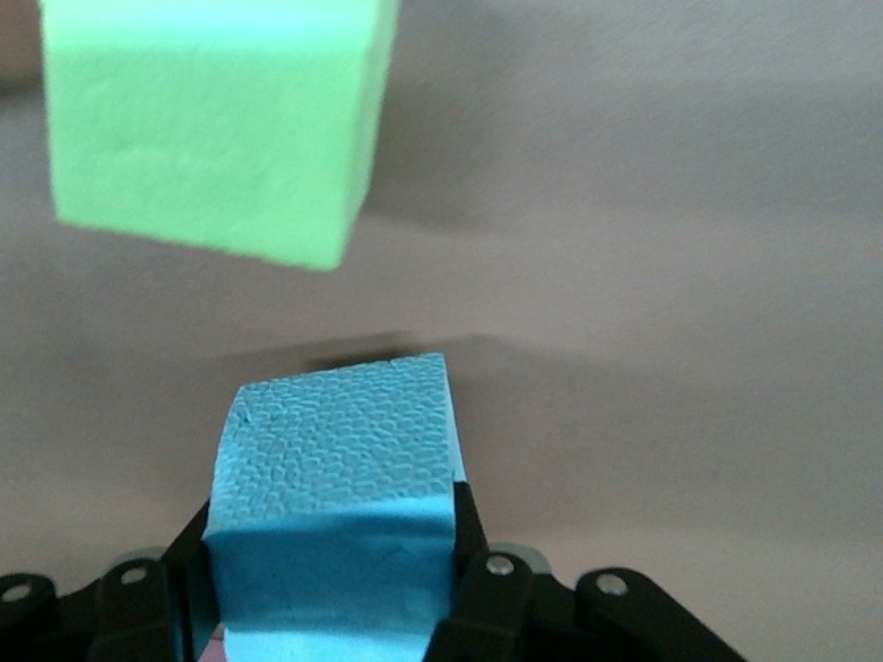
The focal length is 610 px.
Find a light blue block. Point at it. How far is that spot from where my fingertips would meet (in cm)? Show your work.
Where the fingertips would meet: pixel (342, 508), depth ≈ 16.4 cm
Light blue block: pixel (331, 536), depth ≈ 12.2 cm
Ahead = object depth − fingertip depth = 12.2 − 16.4 = -4.2 cm
Right of the fingertips ≈ 0.1 cm
Down from the fingertips ≈ -0.9 cm
Total distance = √(ahead² + right² + down²) = √((-4.2)² + 0.1² + (-0.9)²) = 4.3 cm
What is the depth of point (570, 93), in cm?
16.4
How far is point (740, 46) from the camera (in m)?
0.156
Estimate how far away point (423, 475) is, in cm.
12.6
